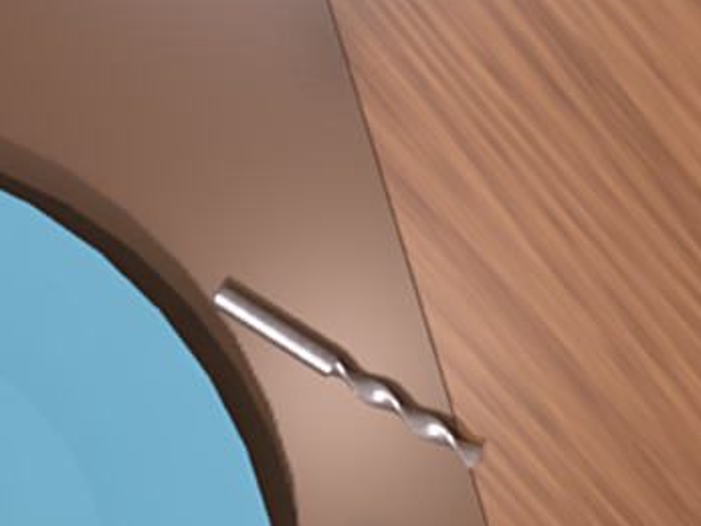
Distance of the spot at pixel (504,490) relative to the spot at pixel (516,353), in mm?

I'd say 32 millimeters.

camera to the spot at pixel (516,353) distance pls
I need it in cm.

I'd estimate 30.5 centimeters.

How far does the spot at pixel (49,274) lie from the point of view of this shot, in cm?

Somewhere near 30.3 centimeters.

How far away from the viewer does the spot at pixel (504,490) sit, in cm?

Approximately 31.3 centimeters.

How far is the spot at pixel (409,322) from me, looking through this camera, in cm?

About 30.6 centimeters.

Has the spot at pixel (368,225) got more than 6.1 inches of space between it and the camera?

Yes.

